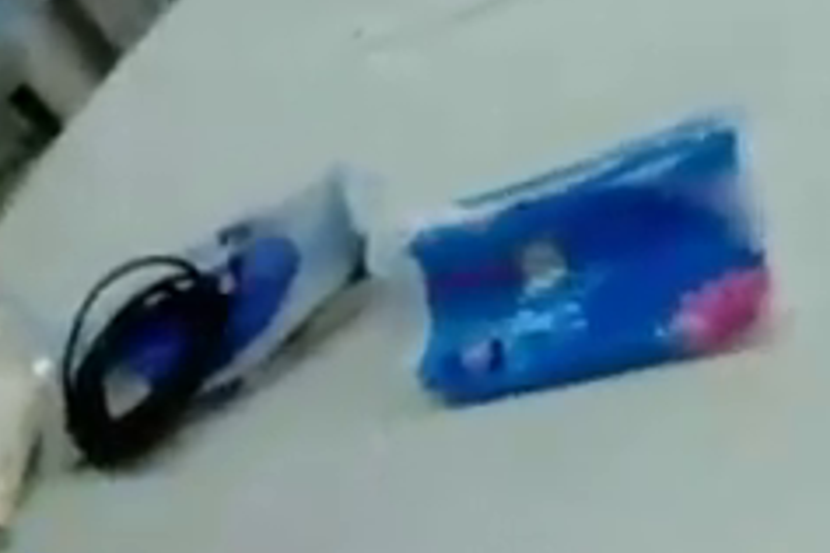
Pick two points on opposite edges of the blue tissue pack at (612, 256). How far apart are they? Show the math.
Real size ≈ 12.4 cm
Edges: (430, 300), (757, 223)
Size in the image = √((757 − 430)² + (300 − 223)²) = 336 px
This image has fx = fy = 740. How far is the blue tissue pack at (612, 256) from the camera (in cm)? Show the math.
Distance from the camera = focal length × real size ÷ size in the image = 740 × 12.4 ÷ 336 = 27.3 cm
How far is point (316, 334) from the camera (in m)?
0.331
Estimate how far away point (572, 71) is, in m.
0.380
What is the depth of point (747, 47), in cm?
32.5
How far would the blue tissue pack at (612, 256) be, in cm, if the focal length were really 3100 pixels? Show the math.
Distance from the camera = focal length × real size ÷ size in the image = 3100 × 12.4 ÷ 336 = 114.4 cm
